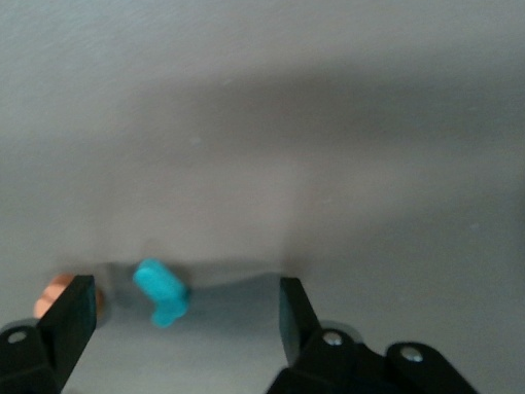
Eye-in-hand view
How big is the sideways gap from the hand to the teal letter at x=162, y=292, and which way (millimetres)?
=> Left: 10 mm.
